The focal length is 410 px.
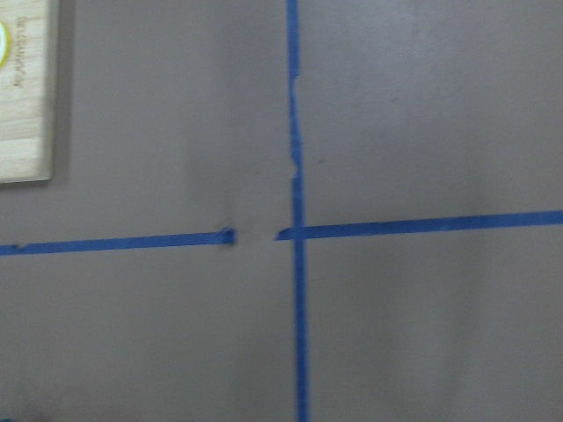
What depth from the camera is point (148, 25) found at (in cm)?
36.9

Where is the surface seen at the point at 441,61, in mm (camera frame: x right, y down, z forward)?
(129, -121, 331)

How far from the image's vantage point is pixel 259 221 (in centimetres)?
34.0

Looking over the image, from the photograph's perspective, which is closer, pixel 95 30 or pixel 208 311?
pixel 208 311

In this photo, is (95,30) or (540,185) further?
(95,30)

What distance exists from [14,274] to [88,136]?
141 mm

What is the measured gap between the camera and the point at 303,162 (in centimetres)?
33.9

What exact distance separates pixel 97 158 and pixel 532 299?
378mm

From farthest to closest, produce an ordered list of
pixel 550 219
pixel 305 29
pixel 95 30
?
pixel 95 30
pixel 305 29
pixel 550 219

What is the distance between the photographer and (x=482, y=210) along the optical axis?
0.319 m

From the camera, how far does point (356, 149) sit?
0.334 m

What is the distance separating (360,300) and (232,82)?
0.699ft

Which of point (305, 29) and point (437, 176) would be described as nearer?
point (437, 176)

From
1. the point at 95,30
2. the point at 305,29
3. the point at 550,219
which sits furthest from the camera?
the point at 95,30

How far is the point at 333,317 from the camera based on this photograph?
12.87 inches

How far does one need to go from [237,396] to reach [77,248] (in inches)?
7.43

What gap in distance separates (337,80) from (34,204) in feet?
0.953

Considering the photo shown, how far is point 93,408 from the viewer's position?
34.6 centimetres

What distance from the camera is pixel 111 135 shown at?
14.31 inches

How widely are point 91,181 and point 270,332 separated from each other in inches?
8.12

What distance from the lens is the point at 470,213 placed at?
320 millimetres

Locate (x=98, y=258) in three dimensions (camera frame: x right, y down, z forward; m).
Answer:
(-0.161, 0.043, 0.356)

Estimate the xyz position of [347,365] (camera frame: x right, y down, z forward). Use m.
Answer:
(0.052, 0.124, 0.323)
